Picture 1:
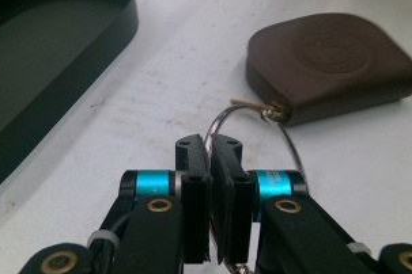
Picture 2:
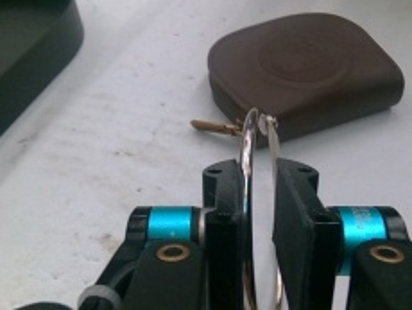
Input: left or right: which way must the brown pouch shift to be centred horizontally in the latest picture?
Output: Left.
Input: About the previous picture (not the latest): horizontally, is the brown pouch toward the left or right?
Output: Right.
